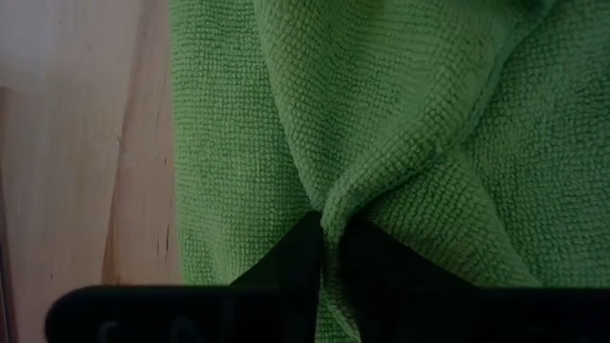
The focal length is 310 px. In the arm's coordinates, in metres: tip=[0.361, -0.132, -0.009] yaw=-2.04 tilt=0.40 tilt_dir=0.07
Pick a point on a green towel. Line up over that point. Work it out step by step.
Green towel: pixel (410, 112)
Spot straight below the gripper: (336, 228)
Gap right in the image ≈ 0.024 m
Gap up in the image ≈ 0.038 m
Image right, in the arm's axes = (cos(yaw), sin(yaw)) = (cos(-2.04), sin(-2.04)) = (-0.452, -0.892)
Image up, in the arm's axes = (-sin(yaw), cos(yaw)) = (0.892, -0.452)
Move = gap right × image right + gap up × image up = 0.024 × (-0.452, -0.892) + 0.038 × (0.892, -0.452) = (0.023, -0.039) m
Goal = tip + move = (0.361, -0.132) + (0.023, -0.039) = (0.384, -0.171) m
Distance to move = √(0.023² + (-0.039)²) = 0.045 m
Lined up before moving (within 0.02 m)? 0.045 ≥ 0.02, so no
